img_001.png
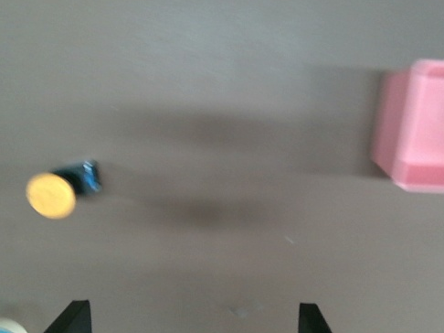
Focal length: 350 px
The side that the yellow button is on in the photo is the left.
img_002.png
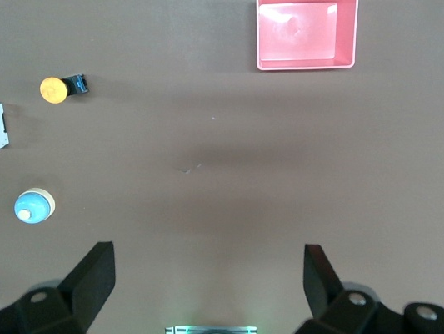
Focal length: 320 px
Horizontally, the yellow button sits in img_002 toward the left.
